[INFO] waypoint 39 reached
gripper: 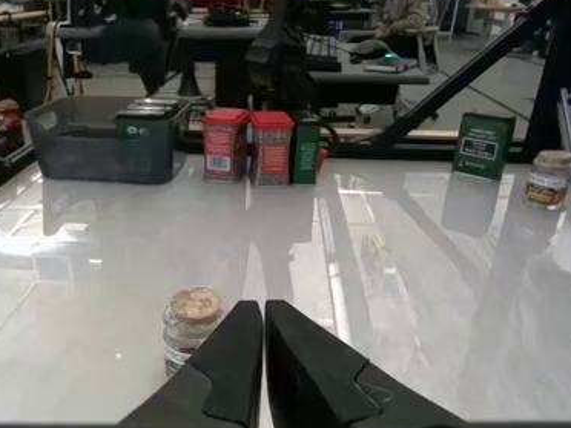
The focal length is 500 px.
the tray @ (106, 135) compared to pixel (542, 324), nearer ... pixel (542, 324)
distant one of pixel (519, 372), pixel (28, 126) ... pixel (28, 126)
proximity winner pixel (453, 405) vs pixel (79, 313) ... pixel (453, 405)
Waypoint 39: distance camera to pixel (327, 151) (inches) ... 29
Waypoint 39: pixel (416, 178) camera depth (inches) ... 27
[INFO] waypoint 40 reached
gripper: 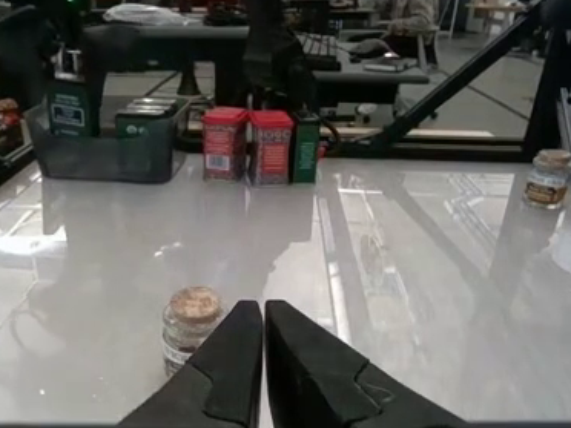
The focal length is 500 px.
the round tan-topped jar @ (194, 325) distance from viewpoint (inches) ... 11
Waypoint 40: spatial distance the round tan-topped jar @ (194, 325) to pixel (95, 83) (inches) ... 15
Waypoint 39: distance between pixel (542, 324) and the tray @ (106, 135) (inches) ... 20
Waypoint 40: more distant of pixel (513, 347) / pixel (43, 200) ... pixel (43, 200)
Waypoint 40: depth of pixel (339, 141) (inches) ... 29
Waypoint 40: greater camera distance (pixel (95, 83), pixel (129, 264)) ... pixel (95, 83)
